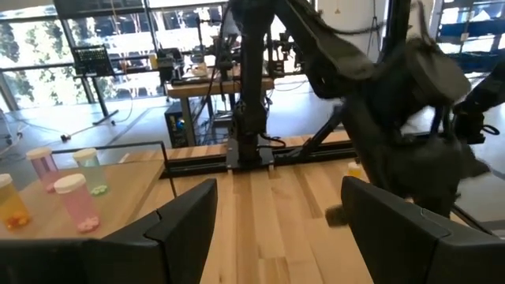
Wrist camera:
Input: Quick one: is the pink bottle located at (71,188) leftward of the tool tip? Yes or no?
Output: yes
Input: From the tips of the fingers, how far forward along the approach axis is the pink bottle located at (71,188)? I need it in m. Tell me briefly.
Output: 0.128 m ahead.
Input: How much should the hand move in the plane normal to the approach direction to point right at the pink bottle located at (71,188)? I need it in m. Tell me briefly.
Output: Move 0.197 m to the left and 0.074 m down.
